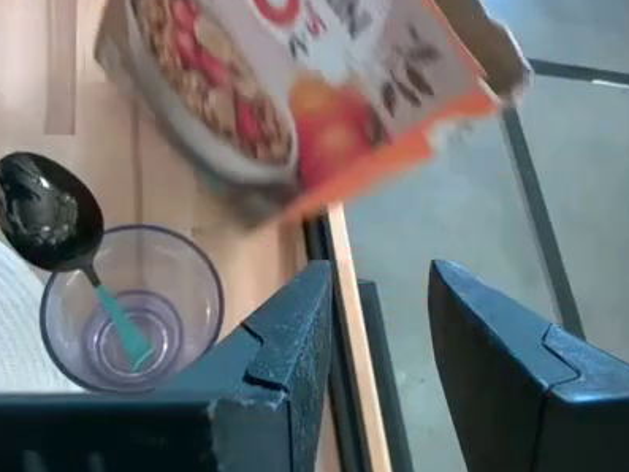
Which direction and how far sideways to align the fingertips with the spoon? left: 145 mm
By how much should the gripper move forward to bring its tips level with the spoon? 122 mm
